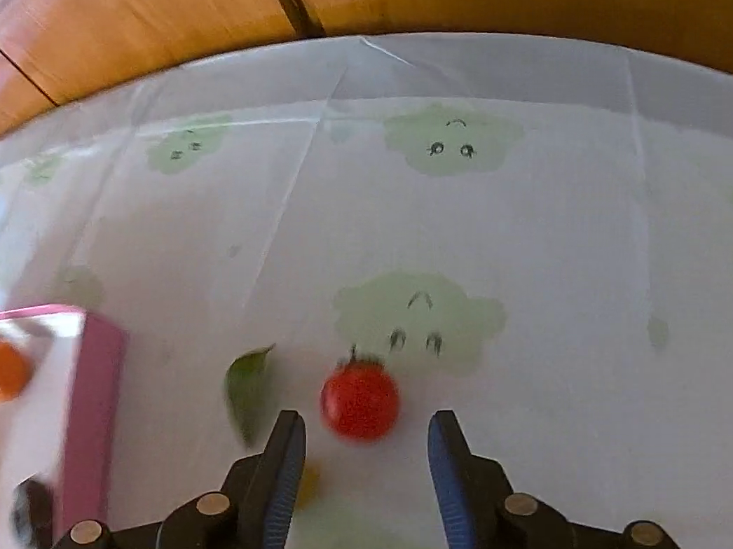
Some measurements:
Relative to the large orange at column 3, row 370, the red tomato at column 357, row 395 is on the right in the image.
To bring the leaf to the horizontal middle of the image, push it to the right.
